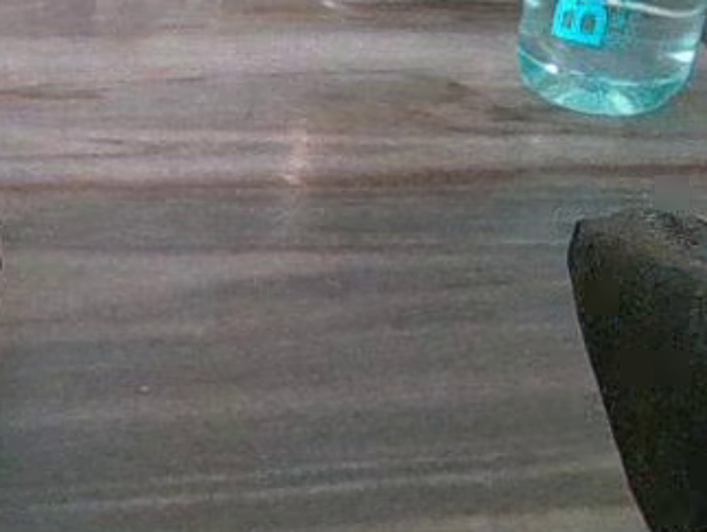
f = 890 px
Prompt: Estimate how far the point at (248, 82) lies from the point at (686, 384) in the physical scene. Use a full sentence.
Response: The actual distance between the point at (686, 384) and the point at (248, 82) is close to 0.298 m.

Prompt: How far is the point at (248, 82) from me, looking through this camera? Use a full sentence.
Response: From the lens, the point at (248, 82) is about 0.358 m away.

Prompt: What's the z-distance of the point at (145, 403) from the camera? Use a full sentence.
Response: The camera is separated from the point at (145, 403) by 0.211 m.

